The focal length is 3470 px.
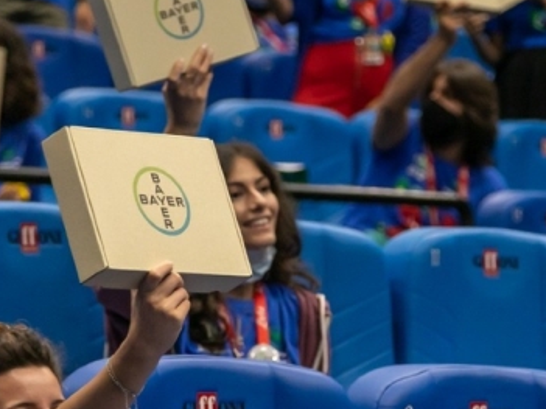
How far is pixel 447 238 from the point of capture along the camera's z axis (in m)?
7.09

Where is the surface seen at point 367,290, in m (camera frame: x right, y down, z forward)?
(0.19, 0.17, 6.95)

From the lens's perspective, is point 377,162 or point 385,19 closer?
point 377,162

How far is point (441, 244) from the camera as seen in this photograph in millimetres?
7073

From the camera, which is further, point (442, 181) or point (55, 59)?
point (55, 59)

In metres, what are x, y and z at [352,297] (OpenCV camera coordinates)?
(0.16, 0.19, 6.91)

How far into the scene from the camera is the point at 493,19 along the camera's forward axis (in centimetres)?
1077

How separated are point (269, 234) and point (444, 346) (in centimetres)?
134

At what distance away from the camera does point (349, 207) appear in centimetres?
852

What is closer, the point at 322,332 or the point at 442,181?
the point at 322,332

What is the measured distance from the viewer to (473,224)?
8126mm

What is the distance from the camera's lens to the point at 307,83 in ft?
35.1

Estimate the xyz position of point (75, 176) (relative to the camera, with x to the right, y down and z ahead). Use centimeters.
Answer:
(-22, -3, 391)

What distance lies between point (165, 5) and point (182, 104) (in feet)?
1.26

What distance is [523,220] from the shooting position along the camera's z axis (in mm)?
8343

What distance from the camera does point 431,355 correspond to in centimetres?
708

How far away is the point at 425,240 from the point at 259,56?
4.53 metres

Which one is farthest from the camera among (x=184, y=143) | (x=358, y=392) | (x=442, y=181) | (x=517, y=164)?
(x=517, y=164)

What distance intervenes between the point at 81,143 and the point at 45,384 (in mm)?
715

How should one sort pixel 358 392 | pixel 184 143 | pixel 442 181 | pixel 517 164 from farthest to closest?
pixel 517 164 > pixel 442 181 > pixel 358 392 > pixel 184 143

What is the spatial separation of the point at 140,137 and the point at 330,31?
256 inches

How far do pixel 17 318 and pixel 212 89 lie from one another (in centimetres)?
510

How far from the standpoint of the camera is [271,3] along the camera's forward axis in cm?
1149
